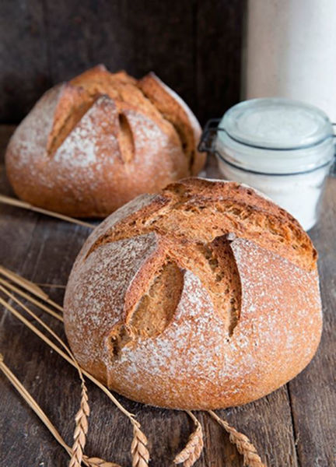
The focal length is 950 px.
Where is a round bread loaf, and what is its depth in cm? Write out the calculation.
Position in the image: (194, 297)
Edges: (64, 316), (316, 279)
Size in pixels = √((316 − 64)² + (316 − 279)²) = 255 px
Actual size ≈ 19.6 cm
Depth = focal length × actual size ÷ size in pixels = 950 × 19.6 ÷ 255 = 73.0 cm
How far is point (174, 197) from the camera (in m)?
0.803
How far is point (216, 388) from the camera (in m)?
0.717
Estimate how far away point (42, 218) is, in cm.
98.9
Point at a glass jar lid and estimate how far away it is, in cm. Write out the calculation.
Position in the image: (276, 124)
Edges: (221, 121), (331, 127)
Size in pixels = √((331 − 221)² + (127 − 121)²) = 110 px
Actual size ≈ 10.4 cm
Depth = focal length × actual size ÷ size in pixels = 950 × 10.4 ÷ 110 = 89.8 cm
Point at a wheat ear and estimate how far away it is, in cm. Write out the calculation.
Position in the image: (240, 443)
Edges: (211, 410), (260, 466)
Size in pixels = √((260 − 211)² + (466 − 410)²) = 74 px
Actual size ≈ 5.5 cm
Depth = focal length × actual size ÷ size in pixels = 950 × 5.5 ÷ 74 = 70.6 cm
